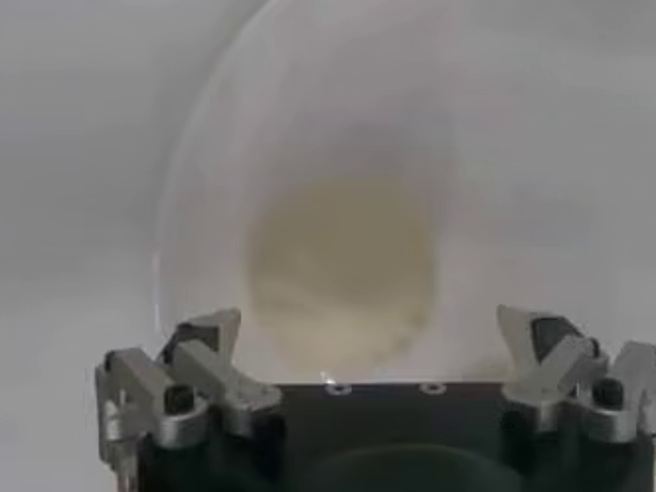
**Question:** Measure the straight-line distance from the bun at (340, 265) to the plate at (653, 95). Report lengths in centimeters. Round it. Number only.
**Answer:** 16

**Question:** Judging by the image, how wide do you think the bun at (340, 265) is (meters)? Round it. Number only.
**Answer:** 0.08

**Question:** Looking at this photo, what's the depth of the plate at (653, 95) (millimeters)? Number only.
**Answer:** 293

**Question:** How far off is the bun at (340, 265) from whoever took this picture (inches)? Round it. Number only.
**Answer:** 10

